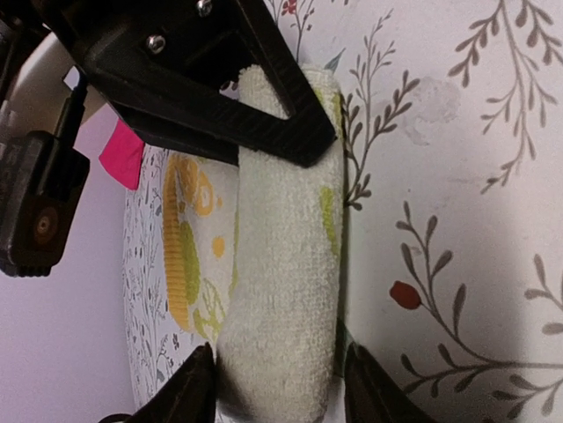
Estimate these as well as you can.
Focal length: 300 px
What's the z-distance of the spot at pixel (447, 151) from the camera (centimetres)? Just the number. 8
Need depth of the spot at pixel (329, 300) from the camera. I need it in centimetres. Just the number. 9
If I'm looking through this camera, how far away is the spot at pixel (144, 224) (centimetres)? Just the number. 37
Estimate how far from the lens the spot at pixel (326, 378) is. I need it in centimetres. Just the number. 9
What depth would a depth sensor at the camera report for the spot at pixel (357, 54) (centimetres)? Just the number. 11
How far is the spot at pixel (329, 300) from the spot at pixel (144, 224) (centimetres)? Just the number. 34
